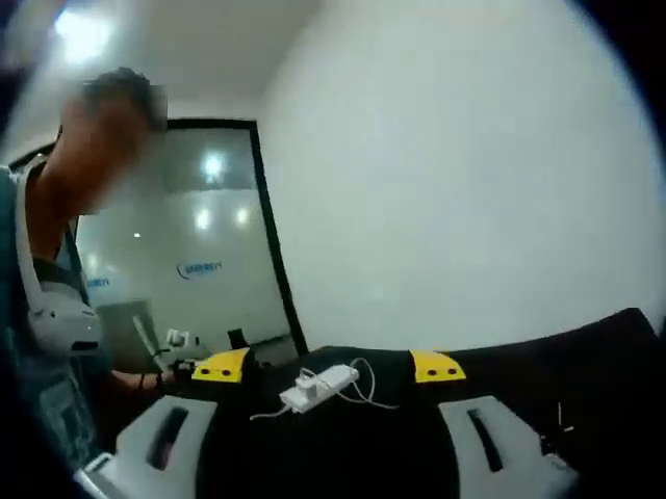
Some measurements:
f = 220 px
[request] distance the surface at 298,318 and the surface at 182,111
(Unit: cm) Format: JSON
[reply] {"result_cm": 159.9}
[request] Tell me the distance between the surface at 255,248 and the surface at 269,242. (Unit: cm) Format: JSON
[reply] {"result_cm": 9.1}
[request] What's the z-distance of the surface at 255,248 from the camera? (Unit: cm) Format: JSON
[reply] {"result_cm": 117.2}
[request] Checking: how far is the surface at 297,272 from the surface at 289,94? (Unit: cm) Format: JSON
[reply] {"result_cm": 97.1}
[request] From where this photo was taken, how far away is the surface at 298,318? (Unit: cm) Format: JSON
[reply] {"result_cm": 117.0}
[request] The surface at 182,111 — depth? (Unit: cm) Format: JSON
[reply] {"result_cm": 103.4}
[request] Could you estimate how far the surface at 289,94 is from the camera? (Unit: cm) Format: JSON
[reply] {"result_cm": 95.3}
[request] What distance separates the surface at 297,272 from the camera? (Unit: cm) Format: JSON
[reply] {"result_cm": 110.3}
